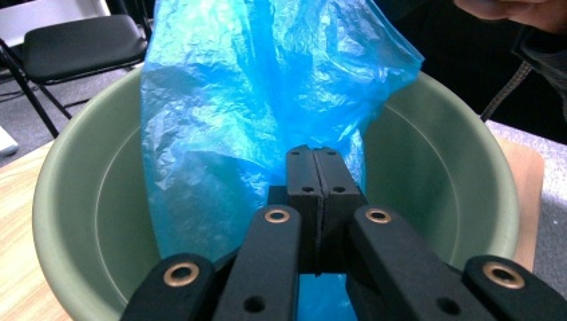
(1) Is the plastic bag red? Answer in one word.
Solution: No
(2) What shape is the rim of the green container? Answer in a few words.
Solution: Round
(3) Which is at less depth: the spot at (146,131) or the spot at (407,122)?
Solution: The spot at (146,131).
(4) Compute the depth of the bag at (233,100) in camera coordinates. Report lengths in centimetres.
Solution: 13.9 cm.
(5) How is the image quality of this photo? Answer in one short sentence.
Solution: The photo is fairly clear but a little grainy.
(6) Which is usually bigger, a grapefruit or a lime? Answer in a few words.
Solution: A grapefruit
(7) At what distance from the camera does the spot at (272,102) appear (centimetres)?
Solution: 14.3 cm.
